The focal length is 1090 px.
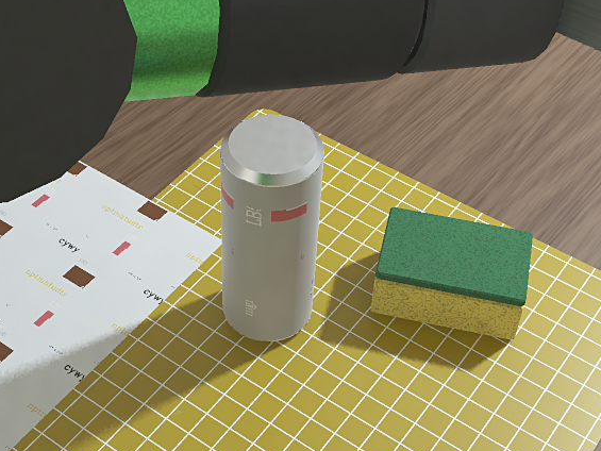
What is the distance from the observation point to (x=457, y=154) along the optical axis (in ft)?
2.471

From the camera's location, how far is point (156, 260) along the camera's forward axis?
675 millimetres

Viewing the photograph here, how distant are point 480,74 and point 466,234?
0.205m

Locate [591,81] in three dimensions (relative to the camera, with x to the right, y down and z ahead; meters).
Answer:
(0.214, -0.106, 0.814)

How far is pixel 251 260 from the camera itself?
582 mm

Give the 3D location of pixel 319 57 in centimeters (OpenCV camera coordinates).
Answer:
(0.6, -5.0, 32.6)

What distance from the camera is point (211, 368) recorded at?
2.037 ft

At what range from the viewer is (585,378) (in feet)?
2.060

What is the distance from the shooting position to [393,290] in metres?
0.634

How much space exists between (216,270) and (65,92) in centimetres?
38.7

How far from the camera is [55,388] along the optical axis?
1.989 feet

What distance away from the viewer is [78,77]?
0.949 ft

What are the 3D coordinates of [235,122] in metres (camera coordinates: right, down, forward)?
(-0.046, -0.072, 0.767)

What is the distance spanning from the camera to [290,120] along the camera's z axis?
1.860 ft
